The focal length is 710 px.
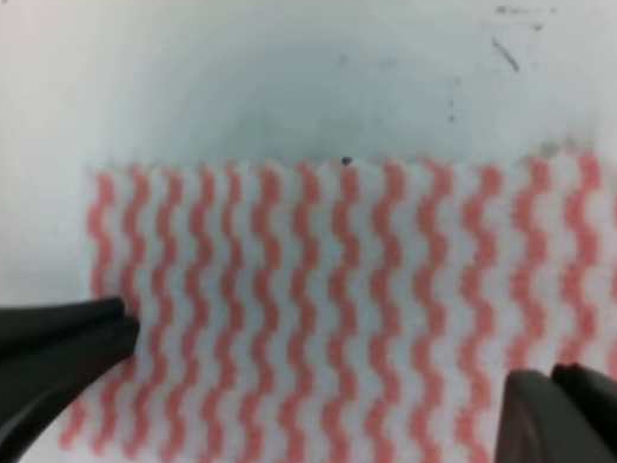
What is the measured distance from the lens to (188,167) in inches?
10.29

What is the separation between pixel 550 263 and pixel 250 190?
0.101m

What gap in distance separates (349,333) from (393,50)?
0.095 m

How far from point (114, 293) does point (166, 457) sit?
0.063m

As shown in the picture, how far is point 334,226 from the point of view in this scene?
0.241 metres

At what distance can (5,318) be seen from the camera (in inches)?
8.43

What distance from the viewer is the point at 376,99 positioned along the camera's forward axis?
9.60 inches

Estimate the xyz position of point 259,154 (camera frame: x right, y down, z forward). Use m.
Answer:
(-0.017, -0.027, 0.254)

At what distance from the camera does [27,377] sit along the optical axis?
0.683 feet

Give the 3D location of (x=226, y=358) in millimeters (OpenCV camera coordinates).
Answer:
(-29, 45, 249)

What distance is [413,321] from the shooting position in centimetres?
23.0

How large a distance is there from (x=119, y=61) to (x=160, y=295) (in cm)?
9.2

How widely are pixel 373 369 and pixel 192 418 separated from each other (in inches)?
2.72

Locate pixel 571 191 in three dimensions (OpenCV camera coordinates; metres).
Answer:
(0.078, -0.012, 0.219)

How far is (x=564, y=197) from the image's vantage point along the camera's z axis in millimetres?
220

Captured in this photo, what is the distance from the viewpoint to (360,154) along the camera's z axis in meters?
0.243

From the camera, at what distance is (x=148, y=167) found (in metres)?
0.266

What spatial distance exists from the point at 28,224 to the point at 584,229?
0.201 metres
